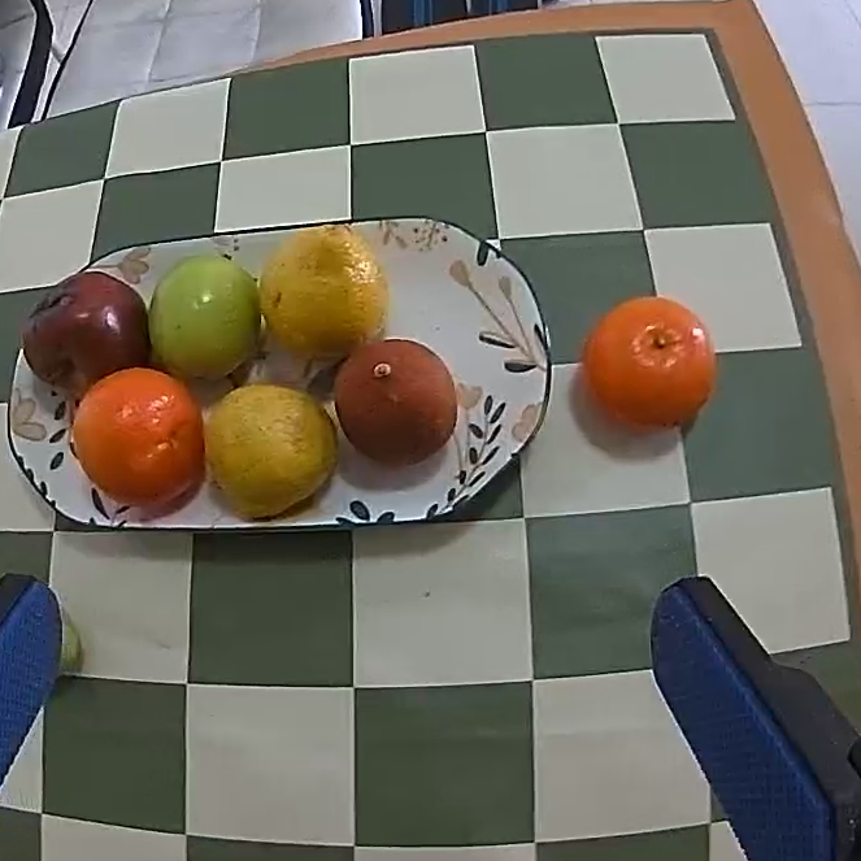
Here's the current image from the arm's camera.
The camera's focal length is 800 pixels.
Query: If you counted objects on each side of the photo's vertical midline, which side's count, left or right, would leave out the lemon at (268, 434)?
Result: right
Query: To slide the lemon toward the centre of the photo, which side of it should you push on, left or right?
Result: left
